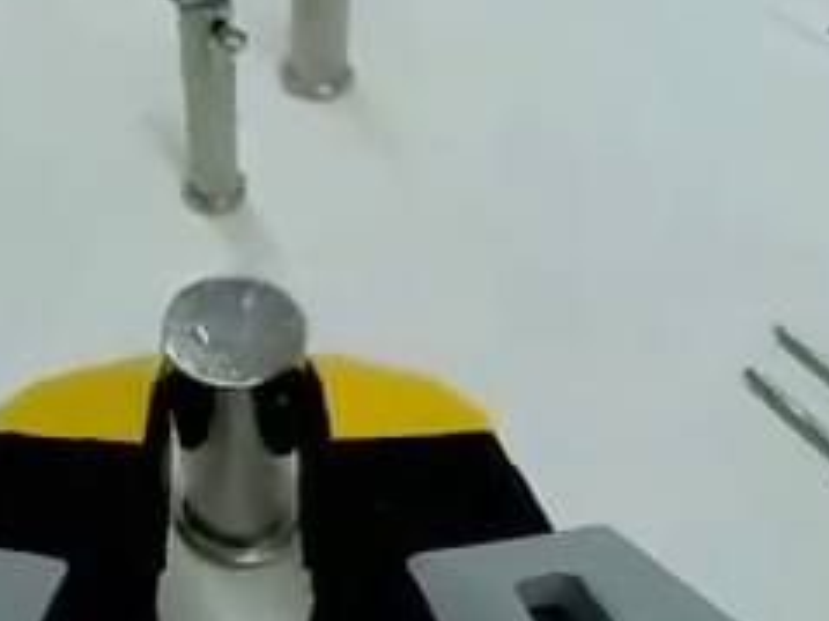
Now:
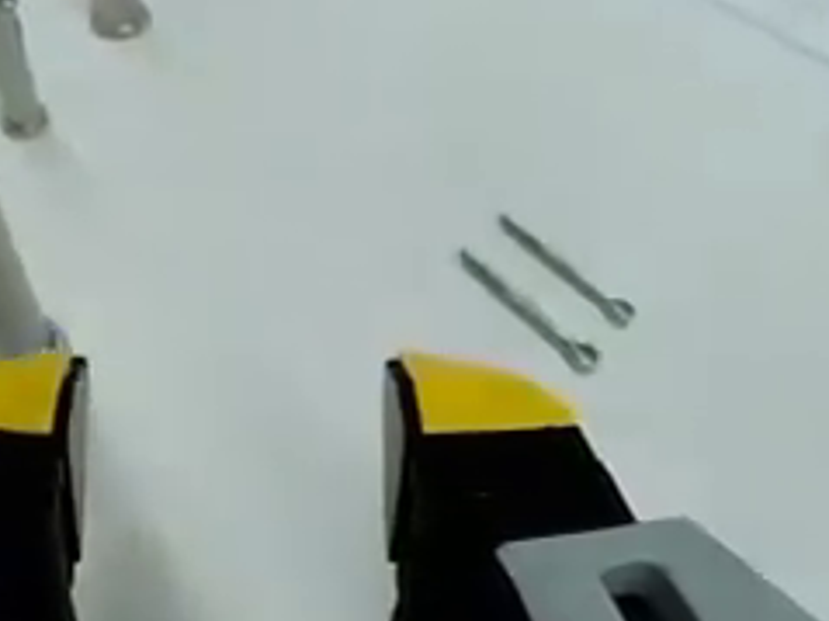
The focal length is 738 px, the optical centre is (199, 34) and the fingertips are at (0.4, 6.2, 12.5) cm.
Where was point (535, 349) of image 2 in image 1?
[825, 474]
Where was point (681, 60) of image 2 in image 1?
out of view
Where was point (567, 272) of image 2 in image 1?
out of view
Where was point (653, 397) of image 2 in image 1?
out of view
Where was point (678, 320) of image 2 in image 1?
out of view
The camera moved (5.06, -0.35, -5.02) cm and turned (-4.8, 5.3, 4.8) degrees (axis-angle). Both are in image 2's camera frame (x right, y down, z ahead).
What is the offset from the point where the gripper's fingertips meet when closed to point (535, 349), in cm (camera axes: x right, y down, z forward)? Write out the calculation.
Match in image 1: (825, 474)
Lens distortion: too large to triangulate
Depth ≈ 16.8 cm
Right of the camera ≈ 8.9 cm
Down from the camera ≈ 8.3 cm
From the fingertips = (right, down, depth) - fingertips = (8.9, 8.3, 16.8) - (0.4, 6.2, 12.5) = (8.5, 2.1, 4.3) cm
Between the fingers? no
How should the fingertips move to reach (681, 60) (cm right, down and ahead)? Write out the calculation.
Match in image 1: out of view, so can't triangulate
Depth ≈ 25.8 cm
Right of the camera ≈ 19.9 cm
Down from the camera ≈ 1.1 cm
From the fingertips = (right, down, depth) - fingertips = (19.9, 1.1, 25.8) - (0.4, 6.2, 12.5) = (19.5, -5.1, 13.3) cm
Between the fingers? no
